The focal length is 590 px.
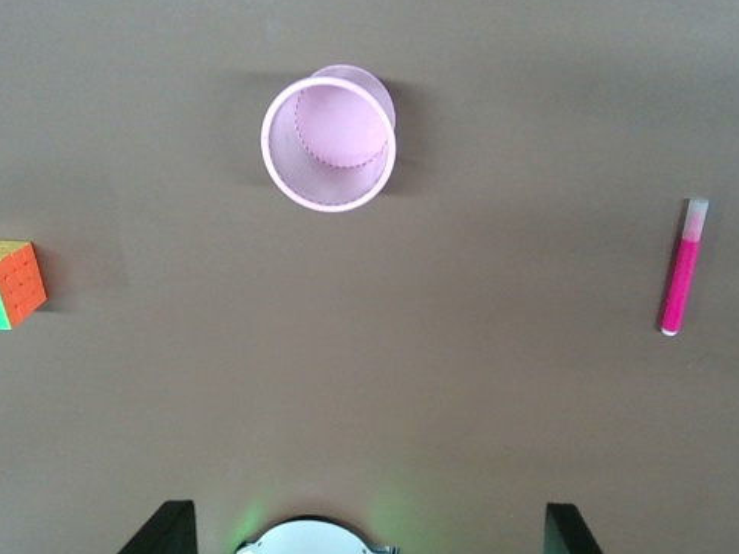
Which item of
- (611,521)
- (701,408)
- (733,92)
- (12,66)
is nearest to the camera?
(733,92)

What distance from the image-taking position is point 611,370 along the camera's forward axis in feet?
1.88

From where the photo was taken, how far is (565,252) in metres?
0.53

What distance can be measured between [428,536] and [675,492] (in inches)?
11.44

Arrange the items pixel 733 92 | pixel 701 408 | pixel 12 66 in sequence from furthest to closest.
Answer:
pixel 701 408, pixel 12 66, pixel 733 92

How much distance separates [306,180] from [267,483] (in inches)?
14.91

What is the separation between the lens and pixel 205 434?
2.097ft

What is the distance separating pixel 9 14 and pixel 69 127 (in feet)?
0.28

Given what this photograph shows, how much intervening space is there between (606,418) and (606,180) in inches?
10.14

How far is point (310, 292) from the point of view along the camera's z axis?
0.56 meters

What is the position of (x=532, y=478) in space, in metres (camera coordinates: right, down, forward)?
(0.182, 0.226, 0.639)

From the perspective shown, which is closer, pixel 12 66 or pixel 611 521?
pixel 12 66

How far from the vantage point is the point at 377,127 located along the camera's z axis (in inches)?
19.11

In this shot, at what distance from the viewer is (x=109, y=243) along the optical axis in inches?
21.66

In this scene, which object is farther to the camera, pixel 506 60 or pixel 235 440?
pixel 235 440

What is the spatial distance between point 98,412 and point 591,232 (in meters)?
0.53

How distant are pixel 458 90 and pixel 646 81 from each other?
0.483 feet

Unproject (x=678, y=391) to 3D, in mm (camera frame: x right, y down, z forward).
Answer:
(317, 117, 579)

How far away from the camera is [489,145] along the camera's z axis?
0.49 meters

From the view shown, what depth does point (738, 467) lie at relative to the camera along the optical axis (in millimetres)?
616

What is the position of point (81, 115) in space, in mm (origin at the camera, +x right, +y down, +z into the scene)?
(-233, -130, 503)

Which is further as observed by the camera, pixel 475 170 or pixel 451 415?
pixel 451 415

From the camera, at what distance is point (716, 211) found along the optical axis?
0.50 metres
